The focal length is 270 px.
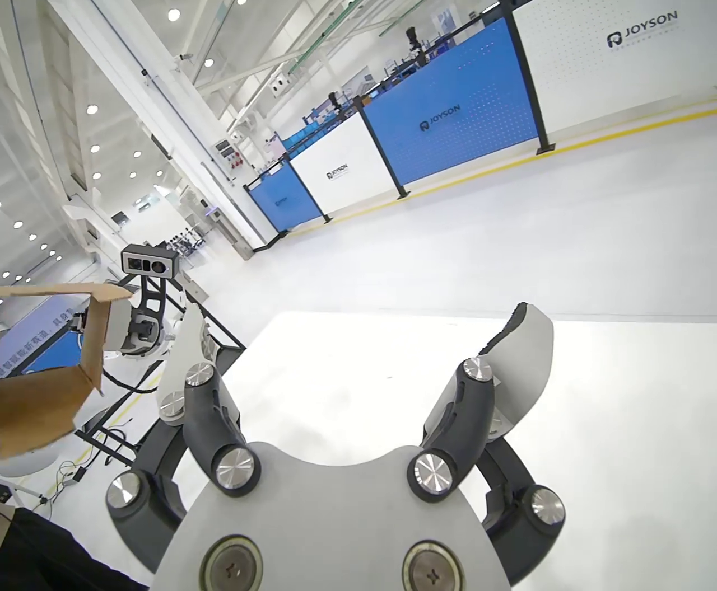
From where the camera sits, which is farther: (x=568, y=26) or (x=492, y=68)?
(x=492, y=68)

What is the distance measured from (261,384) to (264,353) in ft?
0.439

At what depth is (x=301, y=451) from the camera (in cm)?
46.6

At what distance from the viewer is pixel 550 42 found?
166.9cm

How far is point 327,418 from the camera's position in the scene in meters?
0.489

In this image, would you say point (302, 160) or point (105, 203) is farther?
point (105, 203)

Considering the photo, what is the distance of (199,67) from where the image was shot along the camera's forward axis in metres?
4.045

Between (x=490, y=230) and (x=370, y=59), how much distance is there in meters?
4.048

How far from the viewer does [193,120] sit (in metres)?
3.140

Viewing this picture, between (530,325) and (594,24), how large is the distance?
2.681 meters

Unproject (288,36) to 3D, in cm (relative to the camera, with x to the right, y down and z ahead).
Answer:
(-93.1, -423.8, 439.1)

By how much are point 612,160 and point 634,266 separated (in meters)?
0.993

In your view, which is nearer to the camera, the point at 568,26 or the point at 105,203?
the point at 568,26

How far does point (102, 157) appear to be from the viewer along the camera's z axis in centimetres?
418.0

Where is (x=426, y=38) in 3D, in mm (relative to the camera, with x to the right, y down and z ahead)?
(1169, -3573, 3679)

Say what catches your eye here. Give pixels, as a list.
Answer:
- carton [45, 392]

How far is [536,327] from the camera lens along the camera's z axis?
0.272ft

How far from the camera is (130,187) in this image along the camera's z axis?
15.029 feet
